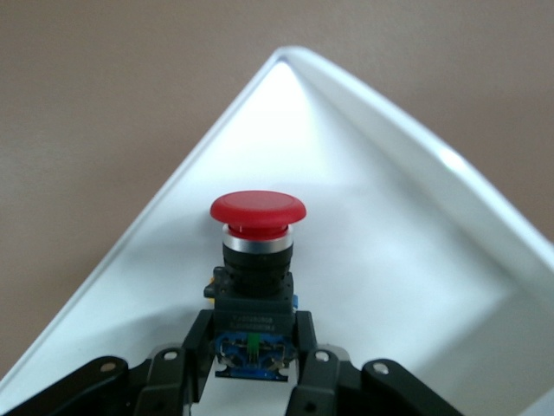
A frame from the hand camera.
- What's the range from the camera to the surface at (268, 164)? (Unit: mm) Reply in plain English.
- Seen from the camera, the surface at (268, 164) lies at a depth of 188 mm.
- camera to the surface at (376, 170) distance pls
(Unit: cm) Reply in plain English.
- The surface at (376, 170) is at a depth of 19.2 cm.
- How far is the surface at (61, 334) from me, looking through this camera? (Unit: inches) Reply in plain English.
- Along the camera's viewing axis, the surface at (61, 334) is 8.0 in out.
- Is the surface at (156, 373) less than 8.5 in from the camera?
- Yep
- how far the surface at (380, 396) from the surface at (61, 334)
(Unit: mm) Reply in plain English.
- distance from the surface at (380, 396) to the surface at (61, 334) is roughly 194 mm
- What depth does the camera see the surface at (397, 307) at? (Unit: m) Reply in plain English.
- The z-distance from the camera to the surface at (397, 307) is 0.201 m.
